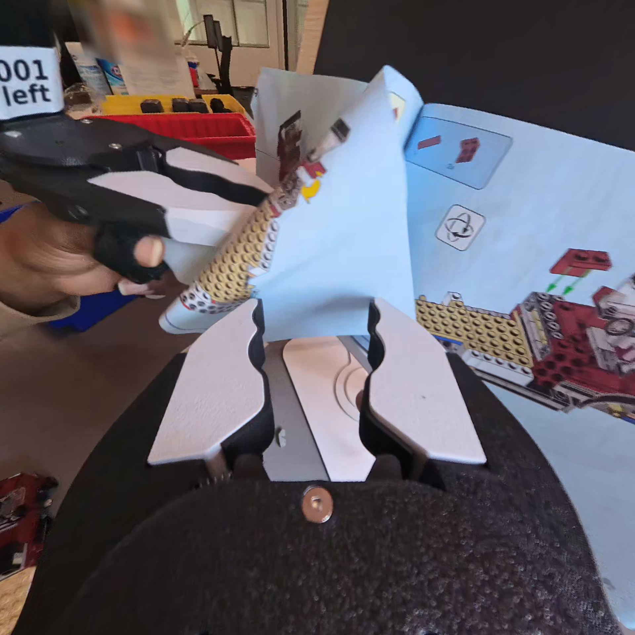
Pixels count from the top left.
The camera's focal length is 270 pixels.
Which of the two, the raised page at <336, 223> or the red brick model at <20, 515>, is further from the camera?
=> the red brick model
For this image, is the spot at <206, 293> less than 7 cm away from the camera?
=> no
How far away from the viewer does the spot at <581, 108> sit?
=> roughly 9 cm
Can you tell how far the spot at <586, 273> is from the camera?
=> roughly 9 cm
